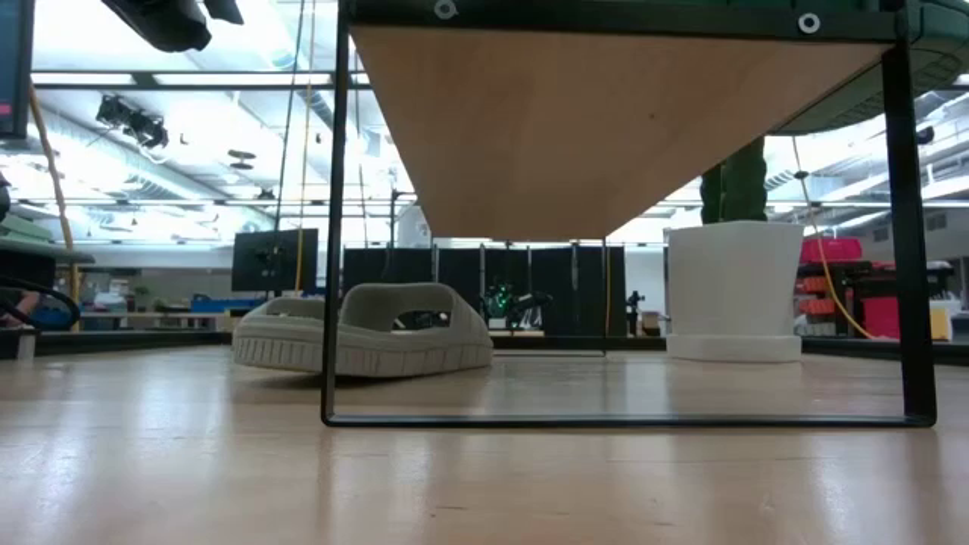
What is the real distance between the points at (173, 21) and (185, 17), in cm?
1.2
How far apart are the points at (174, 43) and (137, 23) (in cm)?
3.1
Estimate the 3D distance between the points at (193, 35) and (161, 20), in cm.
3.8
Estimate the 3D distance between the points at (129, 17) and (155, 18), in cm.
2.3
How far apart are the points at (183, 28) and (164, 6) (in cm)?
2.8
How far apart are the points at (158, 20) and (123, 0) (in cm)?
2.5
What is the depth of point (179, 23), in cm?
42.2
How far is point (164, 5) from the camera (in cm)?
40.3
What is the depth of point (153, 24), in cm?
41.2
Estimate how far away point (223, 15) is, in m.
0.44
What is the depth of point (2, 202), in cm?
41.3
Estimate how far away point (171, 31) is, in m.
0.42
